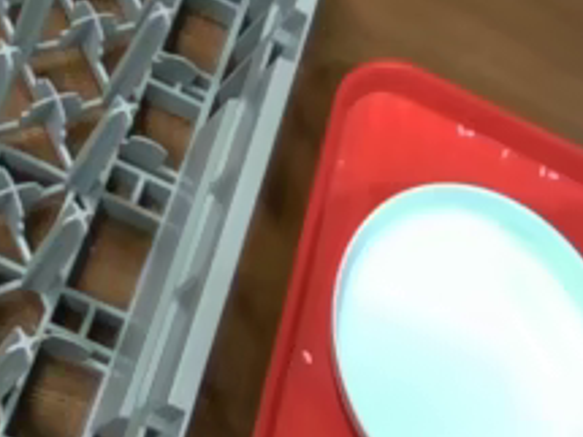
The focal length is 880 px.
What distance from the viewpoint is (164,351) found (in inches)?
13.08

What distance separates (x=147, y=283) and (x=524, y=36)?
0.34m

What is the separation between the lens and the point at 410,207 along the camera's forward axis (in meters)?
0.51

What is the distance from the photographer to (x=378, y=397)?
0.46 m

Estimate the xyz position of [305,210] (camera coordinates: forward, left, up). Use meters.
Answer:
(0.483, -0.006, 0.005)

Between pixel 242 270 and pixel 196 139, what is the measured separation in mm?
71

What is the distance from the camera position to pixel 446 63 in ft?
1.89

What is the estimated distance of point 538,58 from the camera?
24.21 inches

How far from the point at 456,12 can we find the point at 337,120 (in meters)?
0.14

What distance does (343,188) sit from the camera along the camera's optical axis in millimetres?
500

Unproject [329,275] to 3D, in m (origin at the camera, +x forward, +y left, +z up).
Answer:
(0.473, -0.018, -0.029)

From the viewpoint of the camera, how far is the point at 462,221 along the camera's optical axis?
0.52 metres

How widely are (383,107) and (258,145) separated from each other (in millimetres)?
195

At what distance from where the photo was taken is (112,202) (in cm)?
41.4

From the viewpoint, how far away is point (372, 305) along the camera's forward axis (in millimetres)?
475

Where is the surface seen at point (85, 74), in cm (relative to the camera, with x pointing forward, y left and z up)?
(43.8, 10.5, 7.3)

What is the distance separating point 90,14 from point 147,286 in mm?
139

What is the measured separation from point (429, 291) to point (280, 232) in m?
0.09
